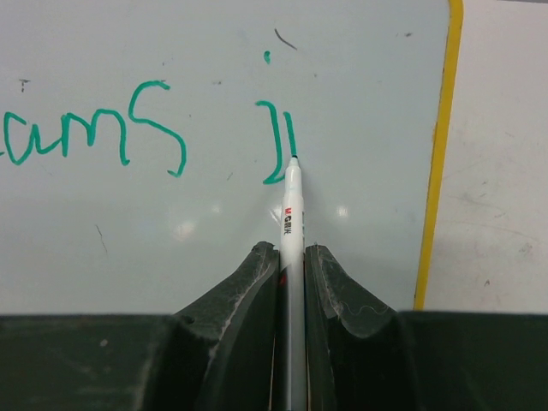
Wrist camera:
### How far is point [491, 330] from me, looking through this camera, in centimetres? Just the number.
3.0

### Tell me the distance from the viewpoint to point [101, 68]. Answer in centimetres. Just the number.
18.3

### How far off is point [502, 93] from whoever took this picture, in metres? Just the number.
0.428

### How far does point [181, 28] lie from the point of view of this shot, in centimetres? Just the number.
17.0

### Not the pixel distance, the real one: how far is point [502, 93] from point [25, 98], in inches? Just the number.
18.6

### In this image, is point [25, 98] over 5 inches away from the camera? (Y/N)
Y

